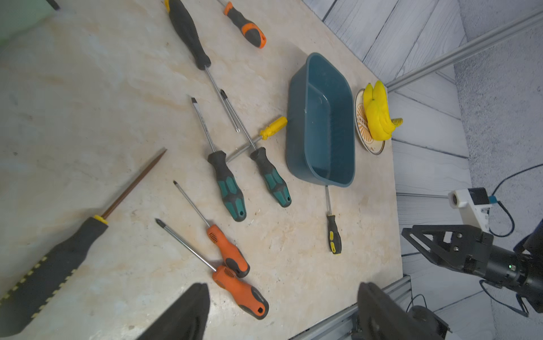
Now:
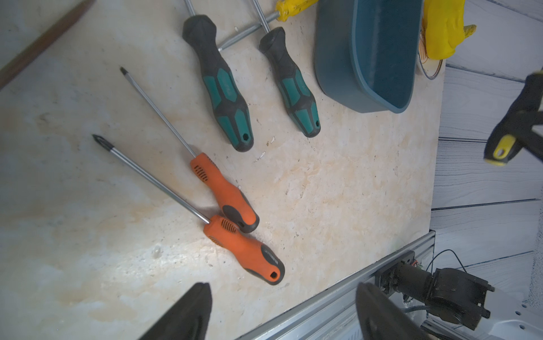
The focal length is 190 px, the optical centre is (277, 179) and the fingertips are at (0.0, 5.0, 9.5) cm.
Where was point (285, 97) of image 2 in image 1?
[266, 184]
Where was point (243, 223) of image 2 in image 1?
[238, 270]
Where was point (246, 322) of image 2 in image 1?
out of view
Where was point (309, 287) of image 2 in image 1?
[291, 326]
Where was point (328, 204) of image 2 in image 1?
[303, 254]
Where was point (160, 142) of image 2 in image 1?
[190, 220]
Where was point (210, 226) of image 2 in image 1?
[217, 273]
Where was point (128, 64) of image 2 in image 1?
[177, 178]
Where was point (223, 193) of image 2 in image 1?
[226, 249]
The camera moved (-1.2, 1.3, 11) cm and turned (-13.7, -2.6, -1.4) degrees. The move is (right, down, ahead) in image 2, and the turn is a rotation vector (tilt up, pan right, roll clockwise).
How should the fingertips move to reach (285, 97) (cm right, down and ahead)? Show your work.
Match in image 1: (266, 184)
Lens distortion: small, but non-square pixels can throw off triangulation
Estimated depth ~ 20.9 cm
Right of the camera ~ 0.9 cm
Down from the camera ~ -8.4 cm
Offset = (right, down, depth) - fingertips = (0.9, -8.4, 20.9) - (0.0, 5.0, 9.5) = (0.9, -13.4, 11.4) cm
Would closing now pinch that exact spot? no
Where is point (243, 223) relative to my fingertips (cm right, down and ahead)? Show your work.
Match in image 1: (238, 270)
Lens distortion: small
Corrected for the turn = (238, 270) rotated by (13.7, 2.6, 1.4) degrees = (248, 218)
Parallax in x = 248 - 243 = 5 px, too small to triangulate
Estimated depth ~ 18.0 cm
Right of the camera ~ -3.2 cm
Down from the camera ~ 3.9 cm
Offset = (right, down, depth) - fingertips = (-3.2, 3.9, 18.0) - (0.0, 5.0, 9.5) = (-3.2, -1.1, 8.5) cm
Would closing now pinch that exact spot? no
